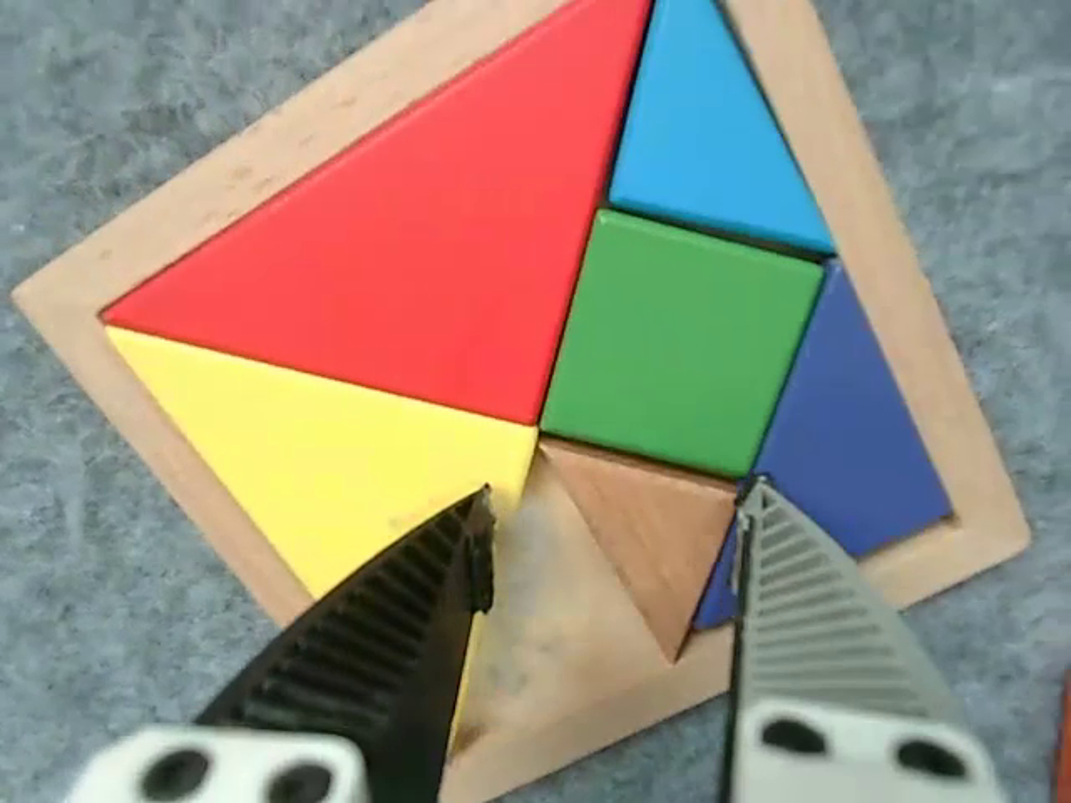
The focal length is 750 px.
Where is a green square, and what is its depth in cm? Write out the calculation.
Location: (686, 325)
Edges: (653, 456), (710, 238)
Span in the image = √((710 − 653)² + (456 − 238)²) = 225 px
Physical span ≈ 3.4 cm
Depth = focal length × physical span ÷ span in the image = 750 × 3.4 ÷ 225 = 11.3 cm
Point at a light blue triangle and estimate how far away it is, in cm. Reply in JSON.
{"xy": [705, 159], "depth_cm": 10.5}
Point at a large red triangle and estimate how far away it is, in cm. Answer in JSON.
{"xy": [410, 271], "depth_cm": 11.0}
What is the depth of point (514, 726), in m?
0.141
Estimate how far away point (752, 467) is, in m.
0.121
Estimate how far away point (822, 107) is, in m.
0.104
